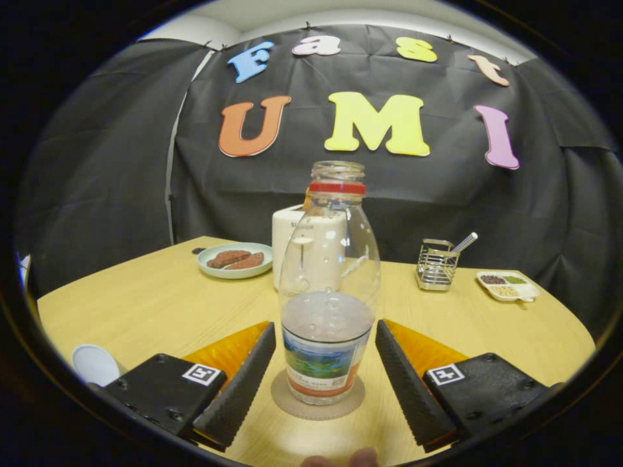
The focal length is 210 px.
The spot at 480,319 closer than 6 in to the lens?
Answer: No.
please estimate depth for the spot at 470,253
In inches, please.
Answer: It's 21.5 in away.
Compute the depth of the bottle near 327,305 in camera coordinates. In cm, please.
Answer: Depth: 10.4 cm.
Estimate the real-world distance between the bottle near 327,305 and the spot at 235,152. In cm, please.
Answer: Approximately 83.4 cm.
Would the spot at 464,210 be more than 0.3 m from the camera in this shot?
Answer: Yes.
